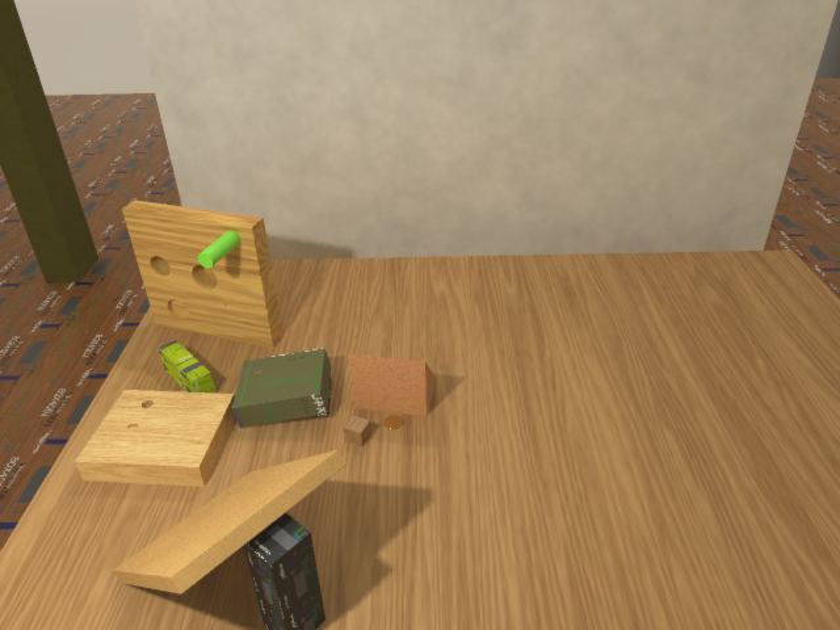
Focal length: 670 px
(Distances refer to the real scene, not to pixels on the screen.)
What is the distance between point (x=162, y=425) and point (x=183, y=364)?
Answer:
0.113m
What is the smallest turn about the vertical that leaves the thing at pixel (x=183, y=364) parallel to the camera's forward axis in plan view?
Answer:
42°
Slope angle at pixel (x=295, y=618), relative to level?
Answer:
90°
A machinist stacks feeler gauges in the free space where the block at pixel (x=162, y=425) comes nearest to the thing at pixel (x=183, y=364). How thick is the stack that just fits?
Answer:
0.013m
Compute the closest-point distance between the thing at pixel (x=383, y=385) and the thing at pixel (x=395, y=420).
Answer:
0.007m
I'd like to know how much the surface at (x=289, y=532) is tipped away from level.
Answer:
0°
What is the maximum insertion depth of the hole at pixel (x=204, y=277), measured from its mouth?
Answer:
0.025m
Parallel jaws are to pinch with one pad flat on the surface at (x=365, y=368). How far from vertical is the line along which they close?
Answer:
90°
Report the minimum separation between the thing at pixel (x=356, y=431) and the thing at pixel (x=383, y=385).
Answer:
0.040m
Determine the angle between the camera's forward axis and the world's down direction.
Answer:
56°
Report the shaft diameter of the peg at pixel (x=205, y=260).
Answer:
0.022m
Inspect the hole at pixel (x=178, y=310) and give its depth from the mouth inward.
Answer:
0.009m
